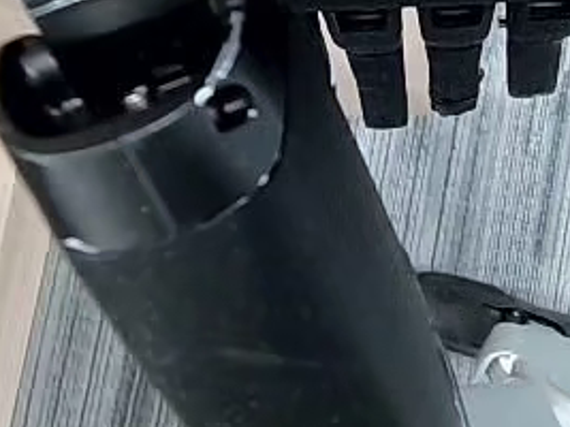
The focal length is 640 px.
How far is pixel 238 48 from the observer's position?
2.40 inches

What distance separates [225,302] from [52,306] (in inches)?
26.63

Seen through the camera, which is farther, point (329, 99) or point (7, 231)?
point (7, 231)

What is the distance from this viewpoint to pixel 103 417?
681 millimetres

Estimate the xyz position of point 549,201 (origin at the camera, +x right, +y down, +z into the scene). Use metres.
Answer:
(0.238, -0.010, 0.551)

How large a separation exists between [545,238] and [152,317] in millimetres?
540

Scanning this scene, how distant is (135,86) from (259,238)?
19mm

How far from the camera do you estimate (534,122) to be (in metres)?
0.56

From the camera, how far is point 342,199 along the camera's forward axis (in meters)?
0.07

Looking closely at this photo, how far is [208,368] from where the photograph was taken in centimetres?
7.4

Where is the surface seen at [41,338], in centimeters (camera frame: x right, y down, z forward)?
(-23.8, 12.2, 70.6)

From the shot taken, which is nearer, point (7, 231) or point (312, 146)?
point (312, 146)

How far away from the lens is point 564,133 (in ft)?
1.80

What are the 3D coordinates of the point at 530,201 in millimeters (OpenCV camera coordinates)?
(222, -11, 556)

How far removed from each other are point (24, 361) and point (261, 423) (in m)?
0.69

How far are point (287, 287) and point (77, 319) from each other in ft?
2.17

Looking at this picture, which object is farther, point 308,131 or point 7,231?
point 7,231

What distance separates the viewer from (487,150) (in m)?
0.57

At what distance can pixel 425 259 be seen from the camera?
0.58m

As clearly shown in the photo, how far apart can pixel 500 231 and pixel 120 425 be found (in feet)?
1.35

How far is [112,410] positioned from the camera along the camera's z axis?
0.68 m
